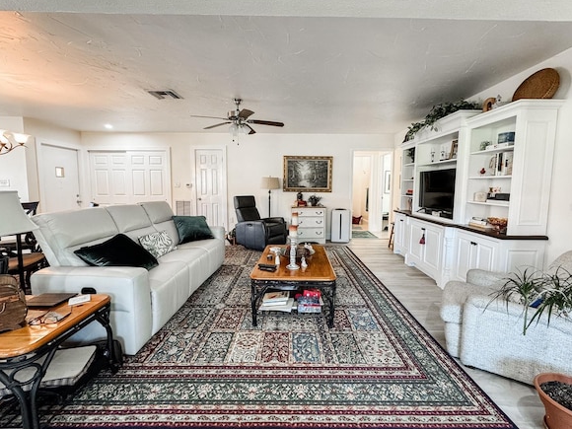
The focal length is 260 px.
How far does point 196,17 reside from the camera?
1694mm

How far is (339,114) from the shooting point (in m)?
4.06

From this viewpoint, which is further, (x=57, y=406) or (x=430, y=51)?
(x=430, y=51)

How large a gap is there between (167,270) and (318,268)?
1388 millimetres

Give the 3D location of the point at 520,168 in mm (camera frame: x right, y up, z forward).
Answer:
(2149, 427, 2292)

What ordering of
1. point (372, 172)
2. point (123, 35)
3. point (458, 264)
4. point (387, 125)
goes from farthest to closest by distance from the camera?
point (372, 172) → point (387, 125) → point (458, 264) → point (123, 35)

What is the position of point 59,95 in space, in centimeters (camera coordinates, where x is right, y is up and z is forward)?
(-288, 153, 330)

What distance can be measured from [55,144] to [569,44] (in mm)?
7397

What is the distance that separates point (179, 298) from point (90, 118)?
13.3 ft

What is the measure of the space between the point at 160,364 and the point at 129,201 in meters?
5.15

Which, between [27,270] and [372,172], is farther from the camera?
[372,172]

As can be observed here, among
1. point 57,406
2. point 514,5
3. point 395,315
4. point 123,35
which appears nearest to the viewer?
point 514,5

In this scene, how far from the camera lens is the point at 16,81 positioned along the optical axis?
9.46 ft

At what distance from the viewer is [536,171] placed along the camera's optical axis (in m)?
2.27

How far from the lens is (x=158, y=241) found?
291 cm

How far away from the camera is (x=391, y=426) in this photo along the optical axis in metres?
1.35

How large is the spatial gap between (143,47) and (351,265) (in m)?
3.57

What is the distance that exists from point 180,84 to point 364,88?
2088mm

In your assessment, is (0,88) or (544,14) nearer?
(544,14)

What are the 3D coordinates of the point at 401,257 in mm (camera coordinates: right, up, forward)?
(1985, -737, 4368)

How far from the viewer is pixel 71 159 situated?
18.2ft

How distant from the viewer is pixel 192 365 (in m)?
1.81

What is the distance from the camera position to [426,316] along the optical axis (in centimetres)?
244
